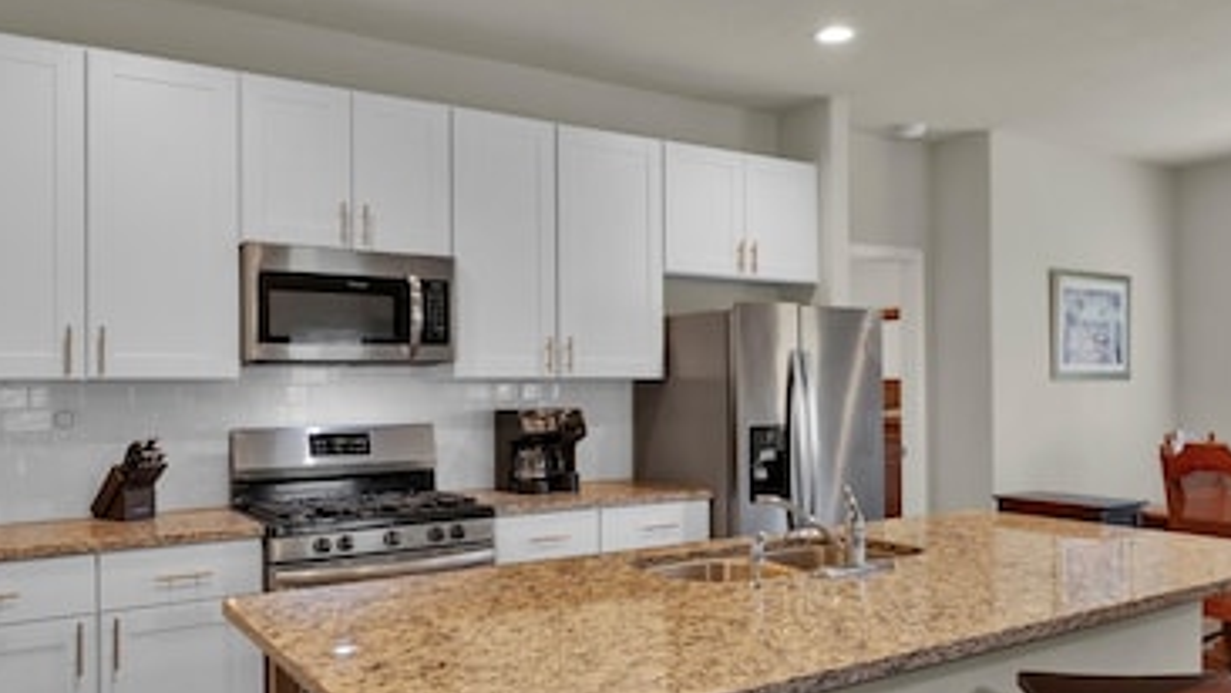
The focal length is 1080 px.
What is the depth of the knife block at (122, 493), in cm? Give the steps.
Edges: (89, 508), (156, 508)
Real span ~ 21.0 cm
Span in the image = 156 - 89 = 67 px
Distance from the camera = focal length * real span / span in the image = 1080 * 21.0 / 67 = 338.5 cm
